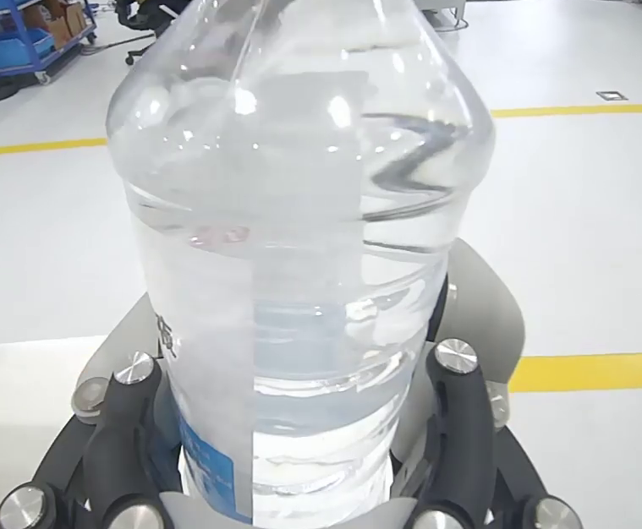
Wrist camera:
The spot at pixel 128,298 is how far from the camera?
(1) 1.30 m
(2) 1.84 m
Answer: 1
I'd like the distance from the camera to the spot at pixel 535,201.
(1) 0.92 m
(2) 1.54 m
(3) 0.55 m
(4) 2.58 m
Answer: 2
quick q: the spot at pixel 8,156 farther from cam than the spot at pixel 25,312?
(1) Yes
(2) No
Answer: 1
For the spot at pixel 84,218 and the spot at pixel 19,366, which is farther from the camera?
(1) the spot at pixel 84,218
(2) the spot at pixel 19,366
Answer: 1
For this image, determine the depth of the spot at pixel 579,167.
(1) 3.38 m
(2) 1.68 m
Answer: 2
